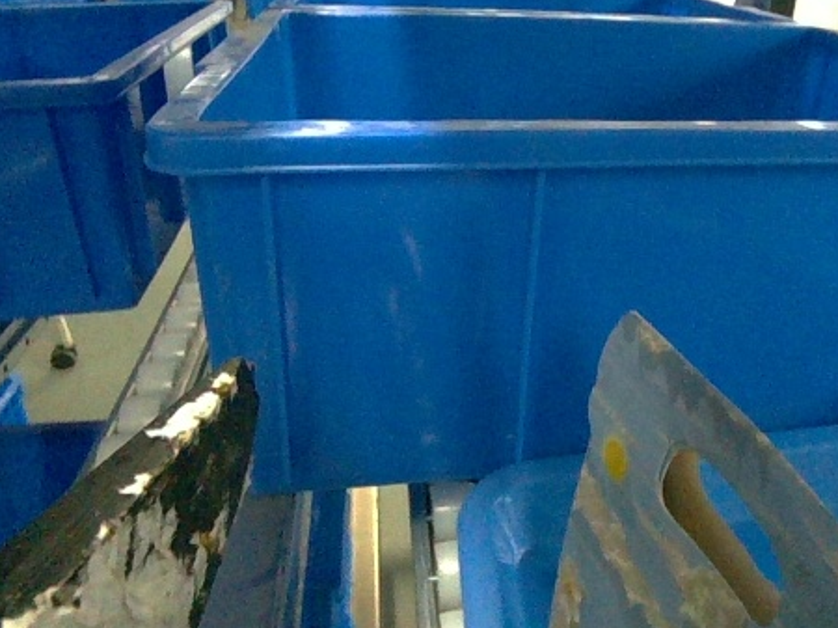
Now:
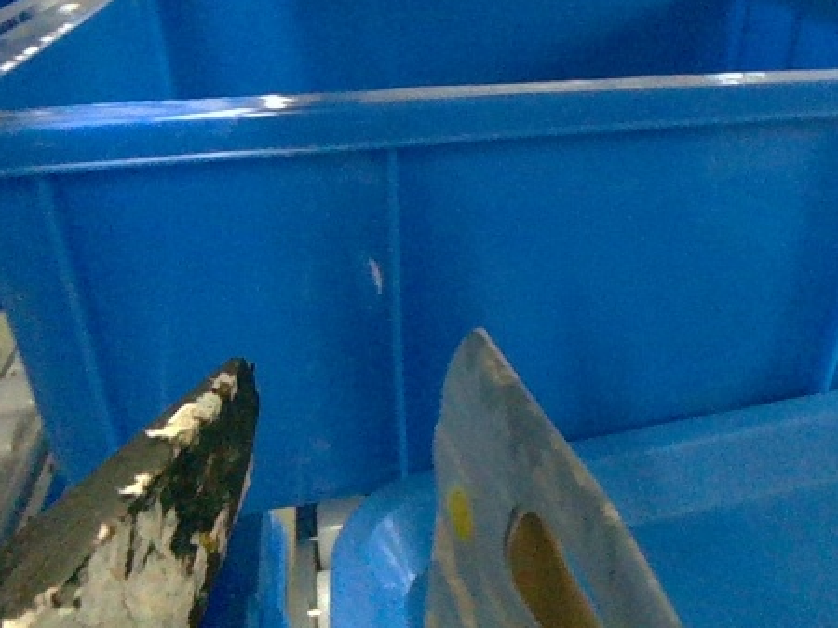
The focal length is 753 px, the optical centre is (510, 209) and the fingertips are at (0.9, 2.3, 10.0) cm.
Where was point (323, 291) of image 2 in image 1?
[469, 289]
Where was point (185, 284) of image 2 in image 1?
[362, 274]
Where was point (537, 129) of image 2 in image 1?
[656, 160]
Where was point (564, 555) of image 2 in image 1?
[715, 482]
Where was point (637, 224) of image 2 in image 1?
[736, 249]
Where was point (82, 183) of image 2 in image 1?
[291, 182]
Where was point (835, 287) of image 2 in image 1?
out of view
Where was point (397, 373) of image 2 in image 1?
[524, 368]
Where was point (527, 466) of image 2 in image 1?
[685, 412]
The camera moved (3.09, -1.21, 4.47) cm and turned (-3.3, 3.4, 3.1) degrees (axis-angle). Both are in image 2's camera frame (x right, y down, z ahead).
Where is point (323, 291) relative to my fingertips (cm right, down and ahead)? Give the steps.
Match in image 1: (469, 289)
Lens distortion: small
With the camera's turn undone = (469, 289) rotated by (3.3, -3.4, -3.1) degrees = (428, 249)
Parallax in x = 428 − 323 = 105 px
Pixels from centre = 428 − 510 = -82 px
Depth = (focal length × move right − pixels from centre × move ahead) ÷ parallax = (753 × 3.09 − (-82) × 4.47) ÷ 105 = (2326.77 − (-366.54)) ÷ 105 = 2693.31 ÷ 105 = 25.7 cm
Right of the camera = (x − centre x) × depth ÷ focal length = (323 − 510) × 25.7 ÷ 753 = -6.4 cm
Down from the camera = (y − centre y) × depth ÷ focal length = (291 − 209) × 25.7 ÷ 753 = 2.8 cm
Offset = (right, down, depth) − fingertips = (-6.4, 2.8, 25.7) − (0.9, 2.3, 10.0) = (-7.3, 0.5, 15.7) cm
Is that point where the fingertips would close? no
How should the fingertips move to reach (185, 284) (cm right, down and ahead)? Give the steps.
Match in image 1: (362, 274)
Lens distortion: small
With the camera's turn undone = (362, 274) rotated by (3.3, -3.4, -3.1) degrees = (318, 240)
Parallax in x = 318 − 185 = 133 px
Pixels from centre = 318 − 510 = -192 px
Depth = (focal length × move right − pixels from centre × move ahead) ÷ parallax = (753 × 3.09 − (-192) × 4.47) ÷ 133 = (2326.77 − (-858.24)) ÷ 133 = 3185.01 ÷ 133 = 23.9 cm
Right of the camera = (x − centre x) × depth ÷ focal length = (185 − 510) × 23.9 ÷ 753 = -10.3 cm
Down from the camera = (y − centre y) × depth ÷ focal length = (284 − 209) × 23.9 ÷ 753 = 2.4 cm
Offset = (right, down, depth) − fingertips = (-10.3, 2.4, 23.9) − (0.9, 2.3, 10.0) = (-11.2, 0.1, 13.9) cm
Is that point where the fingertips would close? no
